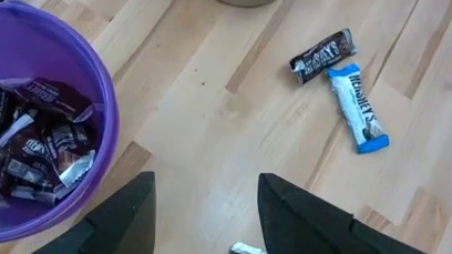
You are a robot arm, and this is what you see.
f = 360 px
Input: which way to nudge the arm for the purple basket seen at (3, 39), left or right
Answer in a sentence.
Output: To reach the purple basket, the hand has to go left.
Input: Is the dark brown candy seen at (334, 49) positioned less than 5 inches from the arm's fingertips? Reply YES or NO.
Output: NO
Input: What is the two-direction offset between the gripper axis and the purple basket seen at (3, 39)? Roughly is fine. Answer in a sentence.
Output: The alignment correction needed for the purple basket seen at (3, 39) in gripper coordinates is 5 inches to the left and 1 inch up.
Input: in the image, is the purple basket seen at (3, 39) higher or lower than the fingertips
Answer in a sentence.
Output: The purple basket seen at (3, 39) is higher in the image.
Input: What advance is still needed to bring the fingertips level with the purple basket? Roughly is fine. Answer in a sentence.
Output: The along-axis distance from the fingertips to the purple basket works out to 7 inches.
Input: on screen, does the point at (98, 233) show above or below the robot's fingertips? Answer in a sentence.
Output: The point at (98, 233) appears below the robot's fingertips in the photo.
